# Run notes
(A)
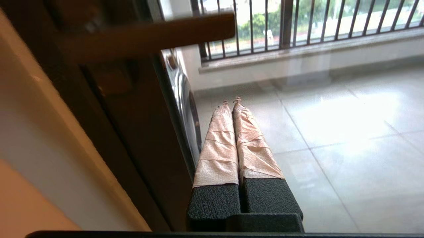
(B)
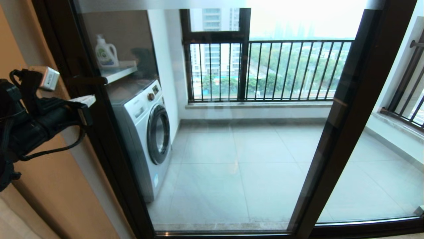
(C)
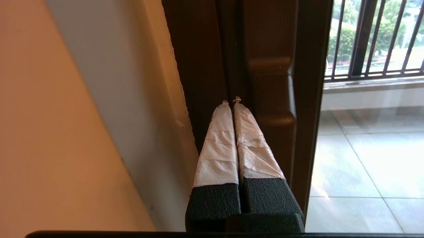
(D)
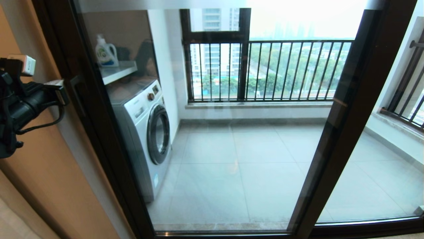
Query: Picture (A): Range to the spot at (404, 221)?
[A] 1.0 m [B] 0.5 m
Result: A
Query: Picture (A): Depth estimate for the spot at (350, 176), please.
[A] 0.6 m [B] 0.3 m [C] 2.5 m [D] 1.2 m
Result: D
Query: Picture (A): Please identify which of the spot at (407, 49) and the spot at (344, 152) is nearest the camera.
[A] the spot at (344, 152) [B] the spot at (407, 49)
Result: A
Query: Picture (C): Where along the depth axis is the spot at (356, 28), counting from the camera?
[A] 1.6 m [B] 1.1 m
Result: A
